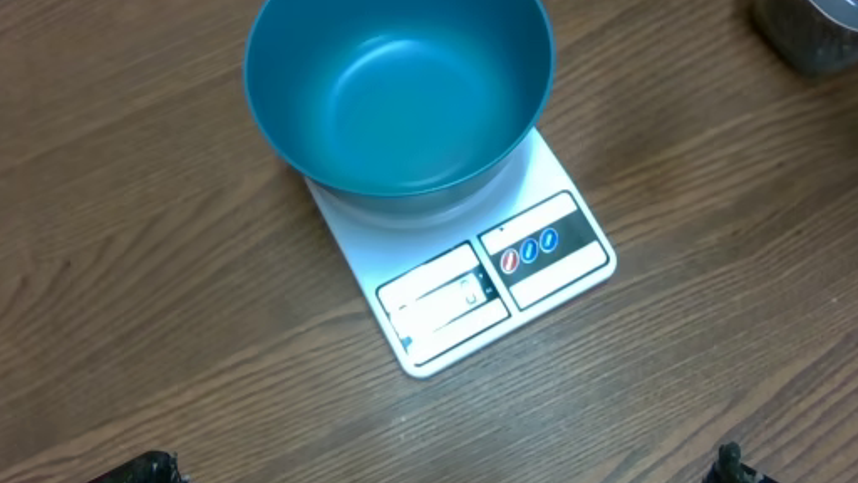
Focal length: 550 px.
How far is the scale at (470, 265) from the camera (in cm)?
35.8
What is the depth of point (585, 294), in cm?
35.8
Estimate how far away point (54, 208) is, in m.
0.39
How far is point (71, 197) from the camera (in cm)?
39.2
